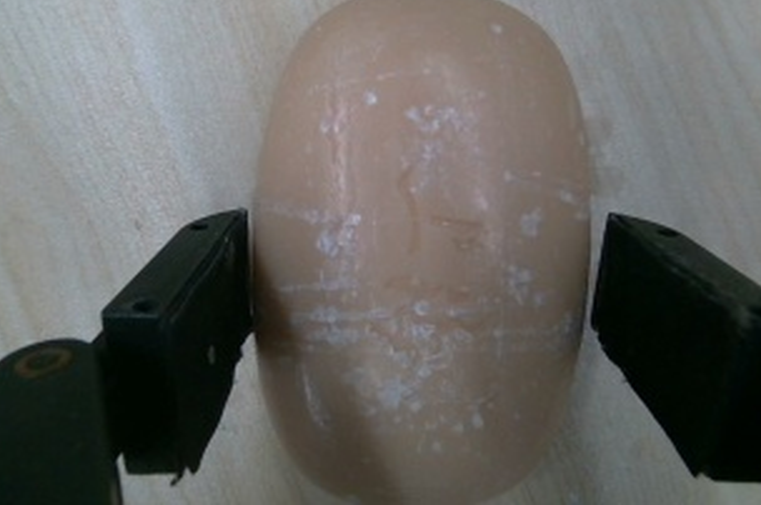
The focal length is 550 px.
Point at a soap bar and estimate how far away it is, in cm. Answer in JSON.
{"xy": [419, 208], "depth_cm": 7.3}
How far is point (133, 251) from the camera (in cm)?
11.1
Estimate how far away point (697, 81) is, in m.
0.110
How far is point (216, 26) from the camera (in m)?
0.108
